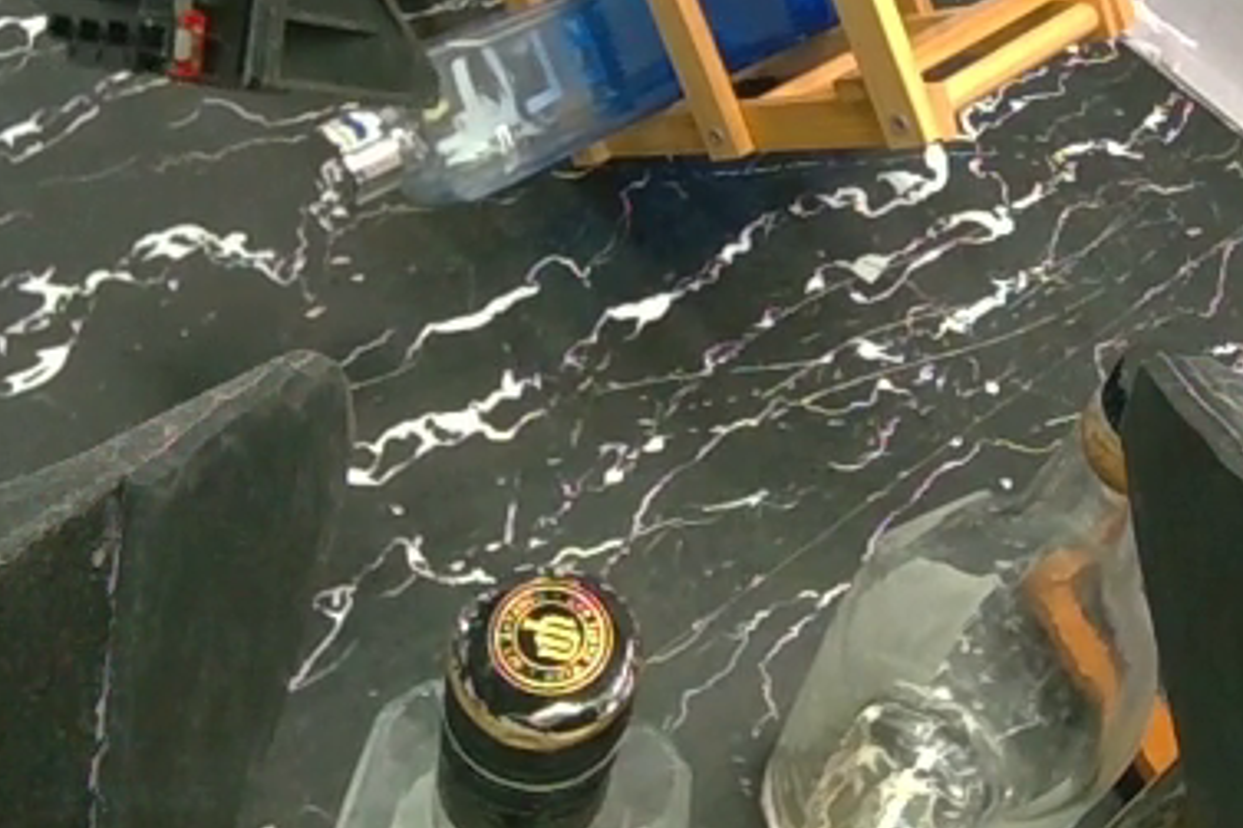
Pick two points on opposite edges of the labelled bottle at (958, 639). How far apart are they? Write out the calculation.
Physical span ≈ 9.0 cm
Opposite edges: (884, 536), (1082, 812)
Apparent span = √((1082 - 884)² + (812 - 536)²) = 340 px
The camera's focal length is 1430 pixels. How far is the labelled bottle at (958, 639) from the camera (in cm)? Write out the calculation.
Distance from the camera = focal length · physical span / apparent span = 1430 · 9.0 / 340 = 37.9 cm
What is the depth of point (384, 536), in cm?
51.9
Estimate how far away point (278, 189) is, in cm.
61.6
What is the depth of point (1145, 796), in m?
0.384
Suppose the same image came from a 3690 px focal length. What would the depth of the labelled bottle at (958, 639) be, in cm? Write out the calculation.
Distance from the camera = focal length · physical span / apparent span = 3690 · 9.0 / 340 = 97.7 cm
